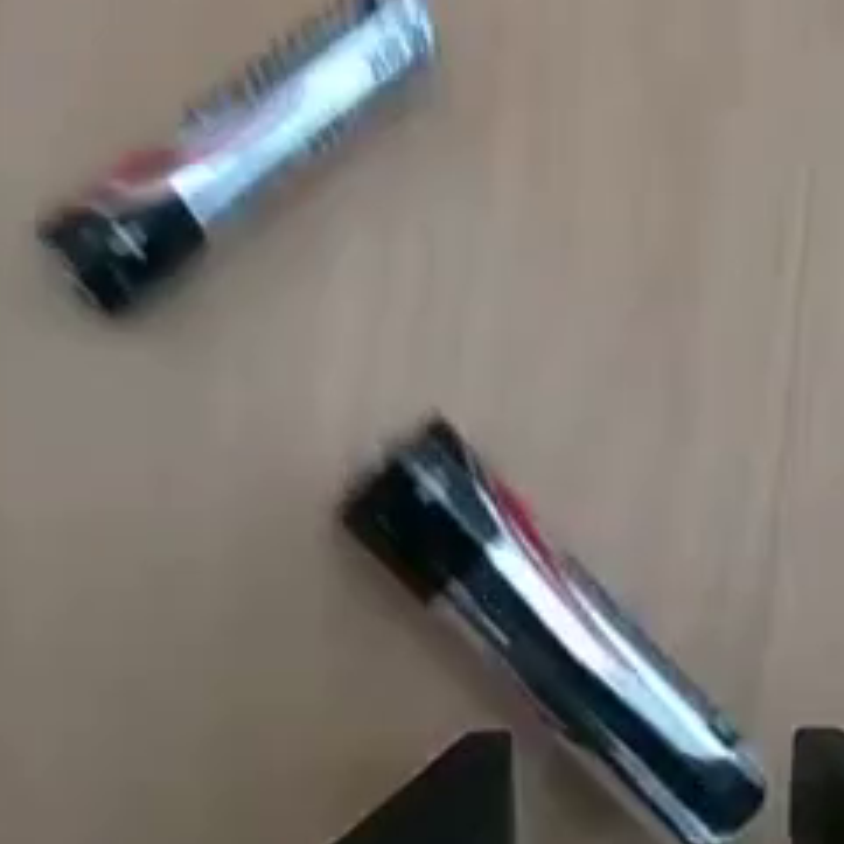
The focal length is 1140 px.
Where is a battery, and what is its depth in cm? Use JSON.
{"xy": [278, 113], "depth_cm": 11.4}
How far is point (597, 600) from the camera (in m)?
0.112
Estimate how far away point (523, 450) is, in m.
0.121
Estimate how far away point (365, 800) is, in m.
0.115
